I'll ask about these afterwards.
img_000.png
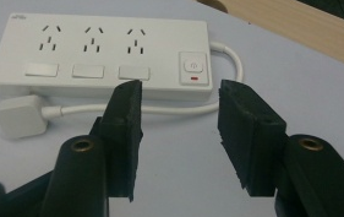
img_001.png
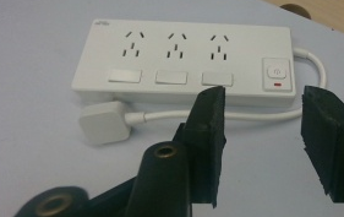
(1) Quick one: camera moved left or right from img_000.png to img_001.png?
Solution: Left.
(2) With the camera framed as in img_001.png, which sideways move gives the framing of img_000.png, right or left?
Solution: Right.
